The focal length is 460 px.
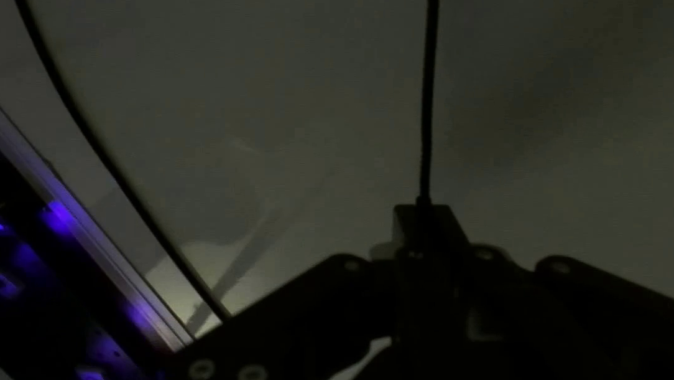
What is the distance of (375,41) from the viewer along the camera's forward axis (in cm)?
16.4

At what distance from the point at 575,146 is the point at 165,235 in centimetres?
21.0

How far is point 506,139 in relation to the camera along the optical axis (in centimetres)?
16.8

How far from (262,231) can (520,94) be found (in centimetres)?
13.8

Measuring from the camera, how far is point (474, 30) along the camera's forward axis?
151mm

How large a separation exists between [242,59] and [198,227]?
0.333ft

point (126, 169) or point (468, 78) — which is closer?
point (468, 78)

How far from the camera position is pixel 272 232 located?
232 millimetres

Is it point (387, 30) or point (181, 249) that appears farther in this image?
point (181, 249)

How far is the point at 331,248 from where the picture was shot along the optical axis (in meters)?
0.225

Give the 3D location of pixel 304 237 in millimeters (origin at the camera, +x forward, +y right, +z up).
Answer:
(227, -16, -24)

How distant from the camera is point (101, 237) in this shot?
10.82 inches

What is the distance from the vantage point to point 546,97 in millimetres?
155

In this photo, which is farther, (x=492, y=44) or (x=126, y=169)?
(x=126, y=169)

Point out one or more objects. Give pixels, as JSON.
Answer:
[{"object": "cable", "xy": [429, 83]}]

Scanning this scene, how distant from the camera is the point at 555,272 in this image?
11.7cm

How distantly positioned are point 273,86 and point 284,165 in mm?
37

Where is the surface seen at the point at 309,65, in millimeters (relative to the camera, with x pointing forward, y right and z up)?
(177, -11, 49)
